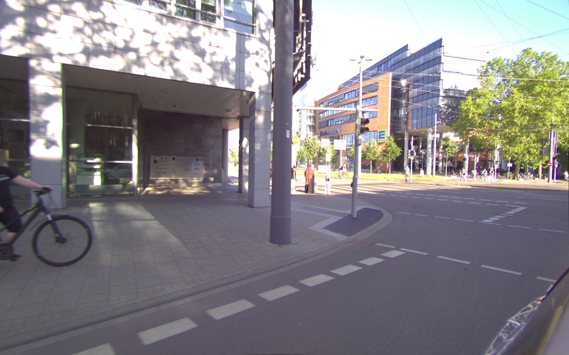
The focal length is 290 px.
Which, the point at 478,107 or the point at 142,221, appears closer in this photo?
the point at 142,221

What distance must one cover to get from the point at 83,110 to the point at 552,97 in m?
56.7

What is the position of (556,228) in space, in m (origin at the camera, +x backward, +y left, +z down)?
(-7.89, -7.40, 1.41)

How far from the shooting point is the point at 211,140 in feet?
61.6

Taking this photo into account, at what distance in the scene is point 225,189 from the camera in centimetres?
1650

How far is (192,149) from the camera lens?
18.2 metres

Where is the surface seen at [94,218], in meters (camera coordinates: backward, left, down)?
(-7.03, 4.44, 1.03)

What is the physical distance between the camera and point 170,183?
698 inches

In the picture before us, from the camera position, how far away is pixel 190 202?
33.6ft

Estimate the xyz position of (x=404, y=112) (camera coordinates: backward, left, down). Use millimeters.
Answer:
(-68875, -29073, -13942)

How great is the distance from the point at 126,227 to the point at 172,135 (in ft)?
39.8

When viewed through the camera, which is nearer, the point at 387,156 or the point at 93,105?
the point at 93,105

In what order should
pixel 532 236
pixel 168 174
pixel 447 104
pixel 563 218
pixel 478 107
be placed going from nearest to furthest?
pixel 532 236 → pixel 563 218 → pixel 168 174 → pixel 478 107 → pixel 447 104

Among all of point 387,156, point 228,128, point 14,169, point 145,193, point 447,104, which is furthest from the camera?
point 387,156

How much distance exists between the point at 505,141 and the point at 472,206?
48.8 meters

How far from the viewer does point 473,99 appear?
47861 mm

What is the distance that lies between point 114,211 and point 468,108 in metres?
56.6

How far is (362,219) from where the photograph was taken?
29.3 feet

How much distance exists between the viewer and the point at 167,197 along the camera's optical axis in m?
11.2

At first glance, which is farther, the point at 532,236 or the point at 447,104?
the point at 447,104

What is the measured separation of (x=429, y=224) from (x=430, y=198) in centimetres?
785

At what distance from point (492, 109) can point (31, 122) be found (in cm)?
5679

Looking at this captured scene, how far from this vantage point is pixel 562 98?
137 feet
